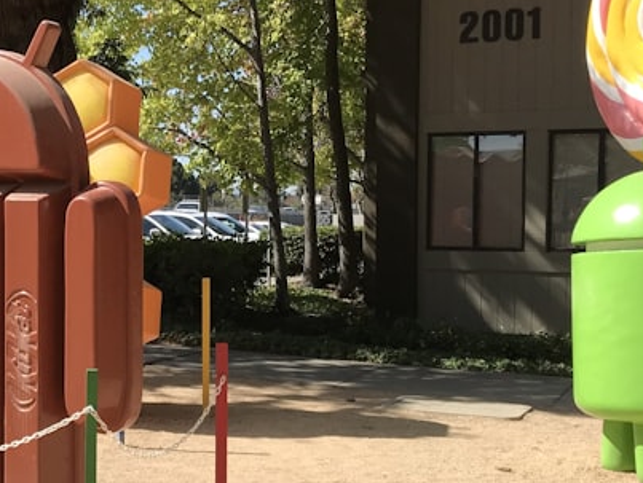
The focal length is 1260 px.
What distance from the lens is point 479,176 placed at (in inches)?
696

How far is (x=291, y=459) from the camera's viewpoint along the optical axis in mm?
8569

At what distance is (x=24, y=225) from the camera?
4.98 m

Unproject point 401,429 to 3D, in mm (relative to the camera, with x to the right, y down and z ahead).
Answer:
(605, 1464, 9964)

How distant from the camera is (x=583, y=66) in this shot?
17.0 meters

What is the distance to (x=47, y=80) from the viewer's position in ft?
17.3

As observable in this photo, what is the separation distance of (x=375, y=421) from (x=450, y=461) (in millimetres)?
1660

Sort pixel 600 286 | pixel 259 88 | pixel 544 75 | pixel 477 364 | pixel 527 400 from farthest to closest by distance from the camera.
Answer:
pixel 259 88 > pixel 544 75 > pixel 477 364 > pixel 527 400 > pixel 600 286

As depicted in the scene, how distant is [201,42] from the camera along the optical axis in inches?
989

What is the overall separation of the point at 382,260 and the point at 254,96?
883 cm

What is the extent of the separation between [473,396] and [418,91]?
22.7ft

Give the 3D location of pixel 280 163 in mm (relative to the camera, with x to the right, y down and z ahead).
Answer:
(-951, -1760, 28554)

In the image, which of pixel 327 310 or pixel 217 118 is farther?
pixel 217 118

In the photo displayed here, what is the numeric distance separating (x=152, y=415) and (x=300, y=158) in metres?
20.6

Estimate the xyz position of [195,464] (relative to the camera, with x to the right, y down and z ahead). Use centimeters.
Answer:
(-84, 149, 834)

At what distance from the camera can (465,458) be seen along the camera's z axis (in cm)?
884

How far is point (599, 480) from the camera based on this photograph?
8158 millimetres

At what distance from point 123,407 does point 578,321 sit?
3924 mm

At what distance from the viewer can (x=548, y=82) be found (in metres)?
17.2

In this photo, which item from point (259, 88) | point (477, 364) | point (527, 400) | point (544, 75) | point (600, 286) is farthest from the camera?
point (259, 88)

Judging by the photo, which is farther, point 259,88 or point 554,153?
point 259,88

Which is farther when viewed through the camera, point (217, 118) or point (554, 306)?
point (217, 118)

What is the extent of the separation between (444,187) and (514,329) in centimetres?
216
